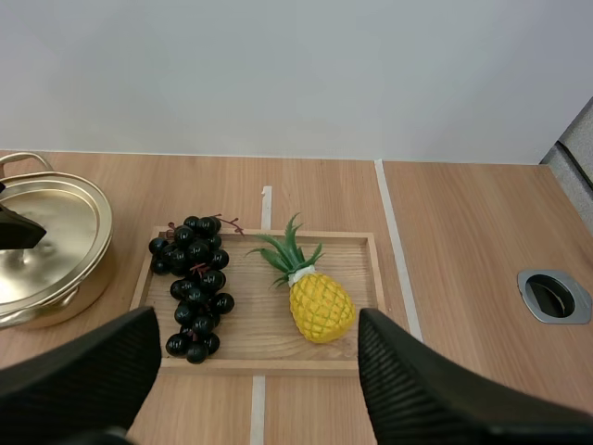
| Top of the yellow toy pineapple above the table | 6.8 cm |
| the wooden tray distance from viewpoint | 36.8 cm |
